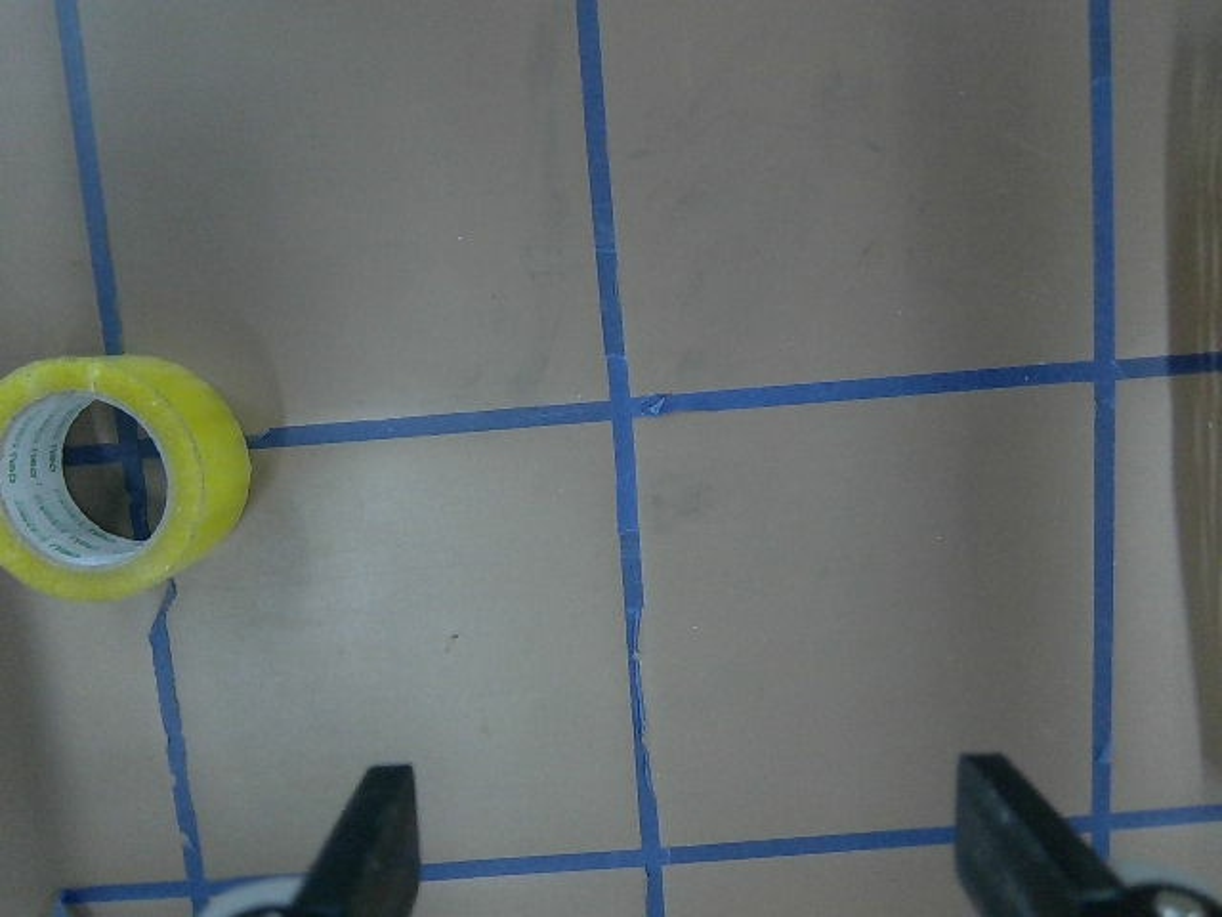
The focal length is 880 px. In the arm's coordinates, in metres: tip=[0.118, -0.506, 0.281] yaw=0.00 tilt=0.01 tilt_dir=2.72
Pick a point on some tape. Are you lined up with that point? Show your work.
Tape: pixel (52, 545)
Going straight down, the gripper lands at: (645, 523)
Error right in the picture ≈ -0.276 m
Error up in the picture ≈ 0.001 m
Picture right, in the arm's axes = (cos(yaw), sin(yaw)) = (cos(0.00), sin(0.00)) = (1.000, 0.000)
Picture up, in the arm's axes = (-sin(yaw), cos(yaw)) = (0.000, 1.000)
Move = error right * picture right + error up * picture up = -0.276 * (1.000, 0.000) + 0.001 * (0.000, 1.000) = (-0.276, 0.001) m
Goal = tip + move = (0.118, -0.506) + (-0.276, 0.001) = (-0.158, -0.505) m
Length of the move = sqrt((-0.276)^2 + 0.001^2) = 0.276 m
Lined up (within 0.02 m)? 0.276 >= 0.02, so no
